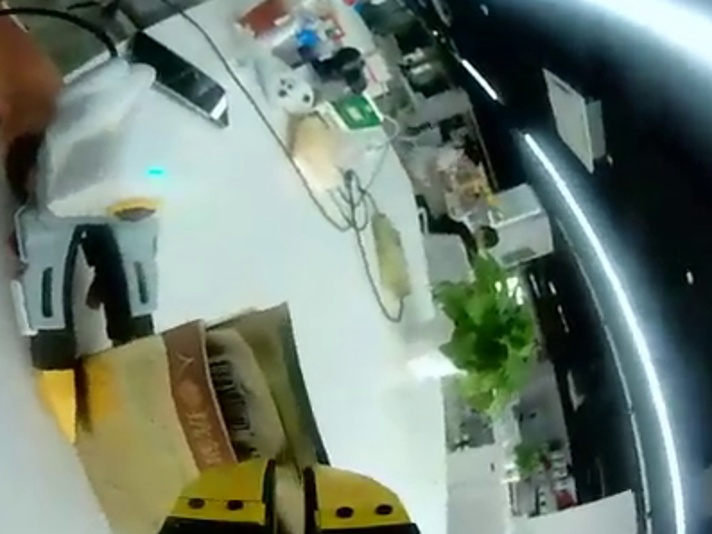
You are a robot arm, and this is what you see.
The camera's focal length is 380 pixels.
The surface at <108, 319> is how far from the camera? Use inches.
Estimated at 7.9in.

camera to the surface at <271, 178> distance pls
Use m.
It's roughly 0.537m from the lens.

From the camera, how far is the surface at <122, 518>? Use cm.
Roughly 15.9cm from the viewpoint.

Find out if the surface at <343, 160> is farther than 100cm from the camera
nope

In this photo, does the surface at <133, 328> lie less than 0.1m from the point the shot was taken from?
nope

